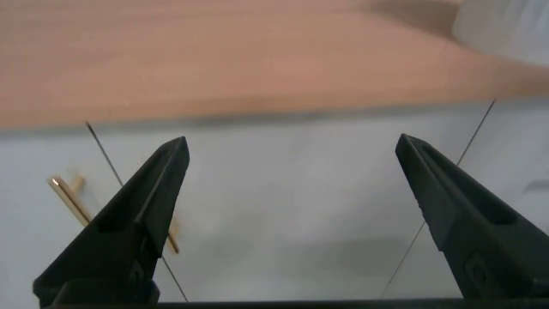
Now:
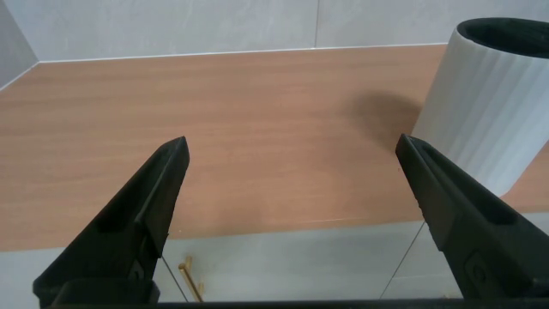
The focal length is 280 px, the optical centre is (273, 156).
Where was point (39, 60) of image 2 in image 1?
out of view
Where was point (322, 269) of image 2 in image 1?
[340, 203]
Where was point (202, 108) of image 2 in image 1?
out of view
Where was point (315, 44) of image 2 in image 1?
out of view
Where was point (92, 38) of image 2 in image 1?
out of view
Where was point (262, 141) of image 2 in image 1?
[257, 14]
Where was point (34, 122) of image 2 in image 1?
out of view
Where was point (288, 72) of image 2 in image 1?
out of view
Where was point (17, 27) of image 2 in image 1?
out of view
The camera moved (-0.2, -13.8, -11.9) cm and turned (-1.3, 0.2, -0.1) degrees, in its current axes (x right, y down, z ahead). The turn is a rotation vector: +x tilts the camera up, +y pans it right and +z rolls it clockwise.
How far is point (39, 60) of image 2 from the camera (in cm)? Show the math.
Match in image 1: out of view, so can't triangulate
Depth by eye ≈ 64.0 cm
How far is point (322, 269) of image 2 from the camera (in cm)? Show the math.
Match in image 1: (340, 203)
Lens distortion: small
Without the rotation = (340, 203) rotated by (1.3, -0.2, 0.1) degrees = (339, 197)
Parallax in y = 197 − 269 = -72 px
Pixels from centre = 197 − 156 = 41 px
Depth = (focal length × move down − pixels from centre × move ahead) ÷ parallax = (280 × (-13.8) − 41 × (-11.9)) ÷ (-72) = (-3864 − (-487.9)) ÷ (-72) = -3376.1 ÷ (-72) = 46.9 cm
